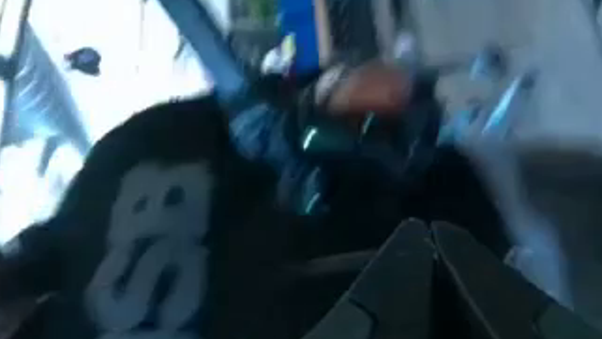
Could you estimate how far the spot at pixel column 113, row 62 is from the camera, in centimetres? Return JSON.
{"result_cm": 427.1}
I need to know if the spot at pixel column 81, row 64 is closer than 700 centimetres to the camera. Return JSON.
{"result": true}
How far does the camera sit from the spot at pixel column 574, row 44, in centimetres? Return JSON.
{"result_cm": 232.1}
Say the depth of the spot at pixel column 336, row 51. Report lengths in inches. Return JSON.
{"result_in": 144.6}
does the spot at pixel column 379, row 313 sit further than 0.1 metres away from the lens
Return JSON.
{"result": false}
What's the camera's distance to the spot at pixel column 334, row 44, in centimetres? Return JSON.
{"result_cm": 381.1}
